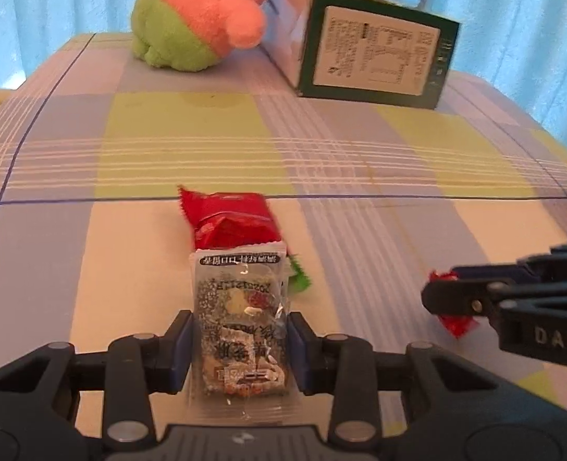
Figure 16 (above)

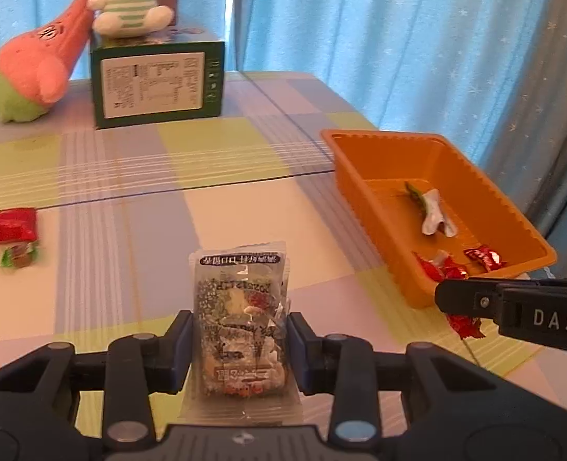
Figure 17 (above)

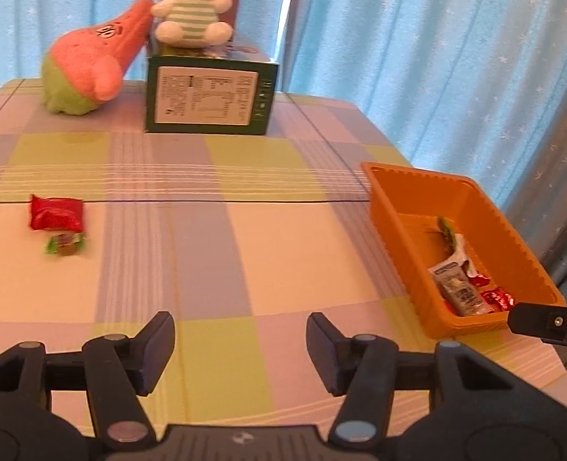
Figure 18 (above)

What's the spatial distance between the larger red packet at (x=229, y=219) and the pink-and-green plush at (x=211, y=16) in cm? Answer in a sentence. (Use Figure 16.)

The distance of the larger red packet at (x=229, y=219) from the pink-and-green plush at (x=211, y=16) is about 28.3 centimetres.

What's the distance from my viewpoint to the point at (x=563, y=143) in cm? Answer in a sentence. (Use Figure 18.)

The z-distance from the camera to the point at (x=563, y=143) is 100.9 centimetres.

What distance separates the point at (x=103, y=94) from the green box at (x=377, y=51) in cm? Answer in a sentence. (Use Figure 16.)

A string stretched from the point at (x=103, y=94) to the green box at (x=377, y=51) would measure 30.9 centimetres.

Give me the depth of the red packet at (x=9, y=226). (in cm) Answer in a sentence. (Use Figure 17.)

The distance between the lens and the red packet at (x=9, y=226) is 32.4 centimetres.

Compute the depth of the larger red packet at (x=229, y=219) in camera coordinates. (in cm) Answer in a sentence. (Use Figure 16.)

From the lens, the larger red packet at (x=229, y=219) is about 22.3 centimetres away.

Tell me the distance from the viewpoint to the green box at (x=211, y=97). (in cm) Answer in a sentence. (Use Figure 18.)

The green box at (x=211, y=97) sits 57.1 centimetres from the camera.

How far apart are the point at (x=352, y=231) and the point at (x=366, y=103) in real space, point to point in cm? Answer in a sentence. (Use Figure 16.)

Taking depth into account, the point at (x=352, y=231) and the point at (x=366, y=103) are 23.5 centimetres apart.

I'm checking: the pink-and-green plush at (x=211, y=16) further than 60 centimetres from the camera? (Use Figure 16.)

nope

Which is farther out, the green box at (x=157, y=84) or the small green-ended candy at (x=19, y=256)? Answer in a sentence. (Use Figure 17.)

Of the pair the green box at (x=157, y=84) and the small green-ended candy at (x=19, y=256), the one farther out is the green box.

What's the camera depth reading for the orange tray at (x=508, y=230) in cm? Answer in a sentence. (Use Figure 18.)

The camera sees the orange tray at (x=508, y=230) at a depth of 48.5 centimetres.

